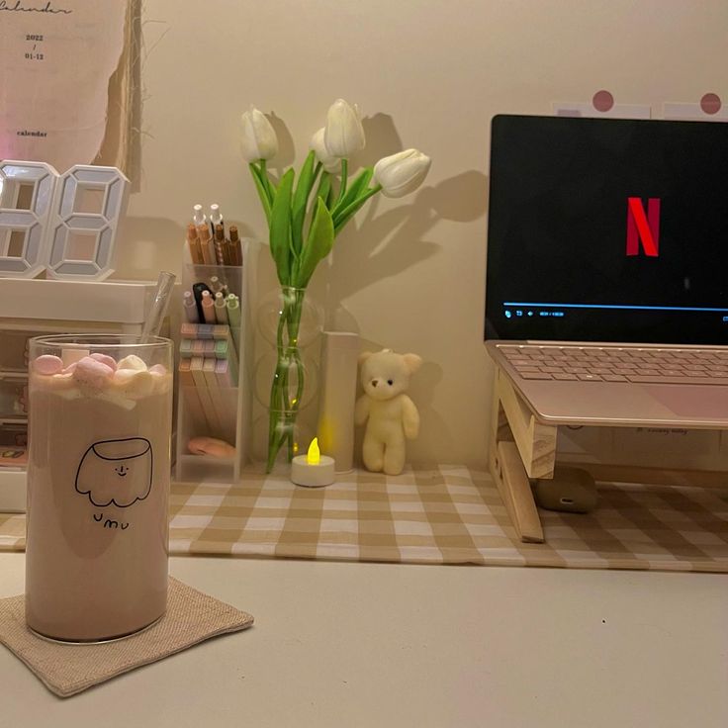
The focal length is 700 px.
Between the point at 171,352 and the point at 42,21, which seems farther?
the point at 42,21

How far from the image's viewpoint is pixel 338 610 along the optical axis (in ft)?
1.77

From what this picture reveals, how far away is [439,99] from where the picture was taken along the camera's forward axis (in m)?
1.02

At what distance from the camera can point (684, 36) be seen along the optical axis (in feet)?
3.36

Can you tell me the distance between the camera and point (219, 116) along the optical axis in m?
1.01

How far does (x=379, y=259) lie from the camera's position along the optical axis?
1.04m

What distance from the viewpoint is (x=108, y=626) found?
0.46 metres

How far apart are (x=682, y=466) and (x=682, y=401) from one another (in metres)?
0.32

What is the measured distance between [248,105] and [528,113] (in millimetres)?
408

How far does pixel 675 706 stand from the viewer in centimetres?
42

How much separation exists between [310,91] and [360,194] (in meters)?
0.18

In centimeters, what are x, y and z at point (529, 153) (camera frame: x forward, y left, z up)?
(90, -21, 27)

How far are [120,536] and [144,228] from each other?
66 centimetres

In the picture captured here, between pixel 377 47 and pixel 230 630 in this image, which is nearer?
pixel 230 630

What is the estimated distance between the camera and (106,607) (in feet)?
1.51

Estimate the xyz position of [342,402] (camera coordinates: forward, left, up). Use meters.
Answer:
(0.97, 0.03, -0.05)

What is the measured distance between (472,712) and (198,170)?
2.75 feet

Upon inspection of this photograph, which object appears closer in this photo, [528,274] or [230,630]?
[230,630]

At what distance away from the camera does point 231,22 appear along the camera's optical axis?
3.30 ft

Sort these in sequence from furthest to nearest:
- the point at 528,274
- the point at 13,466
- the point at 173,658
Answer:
the point at 528,274
the point at 13,466
the point at 173,658

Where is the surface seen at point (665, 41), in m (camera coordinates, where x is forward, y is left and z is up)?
(1.03, -0.44, 0.47)

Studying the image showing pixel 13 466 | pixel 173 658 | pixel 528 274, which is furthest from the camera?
pixel 528 274

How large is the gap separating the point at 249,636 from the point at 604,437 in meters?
0.65
